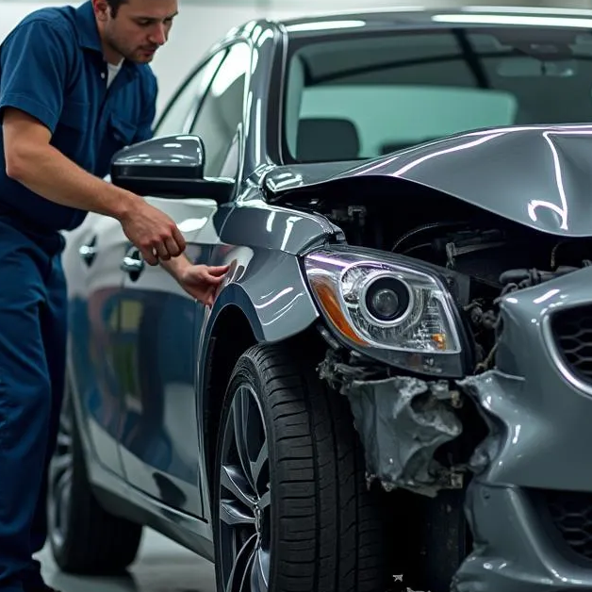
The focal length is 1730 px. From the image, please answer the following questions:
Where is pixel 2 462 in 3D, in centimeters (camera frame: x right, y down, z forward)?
(-66, 38, 393)

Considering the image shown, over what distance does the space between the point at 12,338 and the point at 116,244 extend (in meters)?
0.66

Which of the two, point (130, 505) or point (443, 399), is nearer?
point (443, 399)

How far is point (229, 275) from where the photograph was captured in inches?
133

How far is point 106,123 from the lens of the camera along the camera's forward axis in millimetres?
4156

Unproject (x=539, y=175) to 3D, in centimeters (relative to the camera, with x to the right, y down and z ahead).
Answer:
(42, -21, 295)

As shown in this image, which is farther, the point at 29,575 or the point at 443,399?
the point at 29,575

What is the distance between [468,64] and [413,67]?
142mm

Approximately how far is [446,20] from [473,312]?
1.55m

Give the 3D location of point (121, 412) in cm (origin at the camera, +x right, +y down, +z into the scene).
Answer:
(-44, 29, 440)

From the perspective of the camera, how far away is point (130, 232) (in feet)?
11.9

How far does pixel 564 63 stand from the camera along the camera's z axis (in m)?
4.27

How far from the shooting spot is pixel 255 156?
144 inches

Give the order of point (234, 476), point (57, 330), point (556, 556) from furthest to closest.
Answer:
point (57, 330) > point (234, 476) > point (556, 556)

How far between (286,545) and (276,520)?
1.8 inches

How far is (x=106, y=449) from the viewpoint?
4586 mm

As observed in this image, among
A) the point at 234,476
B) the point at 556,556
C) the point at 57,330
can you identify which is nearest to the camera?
the point at 556,556

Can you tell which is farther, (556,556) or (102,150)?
(102,150)

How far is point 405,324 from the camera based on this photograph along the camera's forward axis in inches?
112

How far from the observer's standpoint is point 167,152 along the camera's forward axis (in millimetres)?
3584

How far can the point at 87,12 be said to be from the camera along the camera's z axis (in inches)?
159

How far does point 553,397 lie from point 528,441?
8 cm

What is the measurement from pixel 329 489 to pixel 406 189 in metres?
0.56
